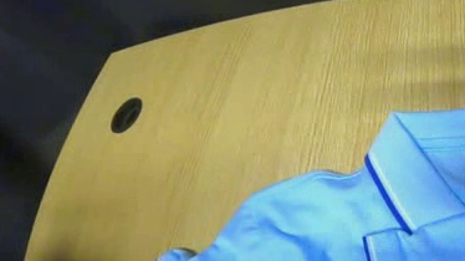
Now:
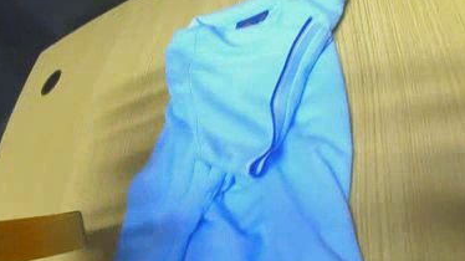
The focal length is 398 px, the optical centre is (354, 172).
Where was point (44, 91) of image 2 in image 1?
[116, 125]
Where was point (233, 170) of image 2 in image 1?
out of view
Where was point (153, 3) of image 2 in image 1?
[296, 33]
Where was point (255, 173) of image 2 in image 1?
out of view
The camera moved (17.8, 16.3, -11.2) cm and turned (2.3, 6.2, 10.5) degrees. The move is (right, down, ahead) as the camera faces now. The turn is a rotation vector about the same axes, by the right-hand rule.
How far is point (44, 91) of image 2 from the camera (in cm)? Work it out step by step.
In image 1: (116, 125)
Lens distortion: too large to triangulate
Depth ≈ 52.0 cm
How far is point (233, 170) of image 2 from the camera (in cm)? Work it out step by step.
In image 1: out of view, so can't triangulate
Depth ≈ 27.8 cm
